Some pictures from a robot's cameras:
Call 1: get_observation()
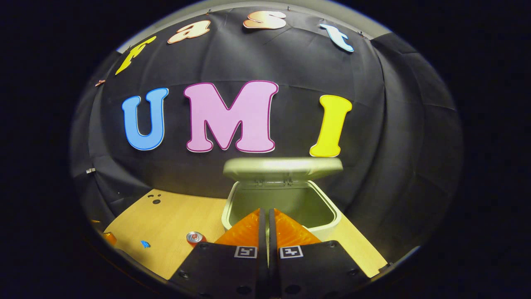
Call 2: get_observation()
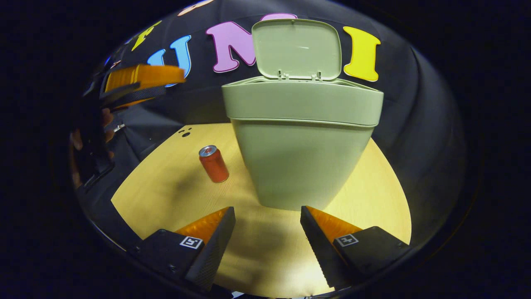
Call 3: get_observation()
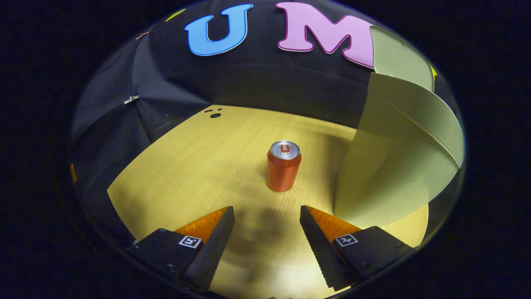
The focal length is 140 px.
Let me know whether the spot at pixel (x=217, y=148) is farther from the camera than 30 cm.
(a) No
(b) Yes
(b) Yes
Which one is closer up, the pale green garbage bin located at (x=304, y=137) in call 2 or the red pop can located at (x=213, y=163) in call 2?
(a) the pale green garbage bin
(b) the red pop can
(a) the pale green garbage bin
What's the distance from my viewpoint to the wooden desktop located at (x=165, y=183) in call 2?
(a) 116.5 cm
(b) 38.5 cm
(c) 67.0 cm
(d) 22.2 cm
(b) 38.5 cm
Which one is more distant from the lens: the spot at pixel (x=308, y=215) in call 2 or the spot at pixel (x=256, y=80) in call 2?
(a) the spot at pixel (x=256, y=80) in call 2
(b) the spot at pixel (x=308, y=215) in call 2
(a) the spot at pixel (x=256, y=80) in call 2
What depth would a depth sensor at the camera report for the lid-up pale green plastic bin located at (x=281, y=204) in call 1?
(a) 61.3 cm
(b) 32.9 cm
(b) 32.9 cm
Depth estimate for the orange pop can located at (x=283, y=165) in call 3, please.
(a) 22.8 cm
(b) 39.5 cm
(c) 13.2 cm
(a) 22.8 cm
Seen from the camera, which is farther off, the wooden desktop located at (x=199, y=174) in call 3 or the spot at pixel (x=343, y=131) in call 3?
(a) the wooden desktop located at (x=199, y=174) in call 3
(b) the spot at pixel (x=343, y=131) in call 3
(b) the spot at pixel (x=343, y=131) in call 3
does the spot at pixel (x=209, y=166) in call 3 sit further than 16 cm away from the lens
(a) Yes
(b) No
(a) Yes
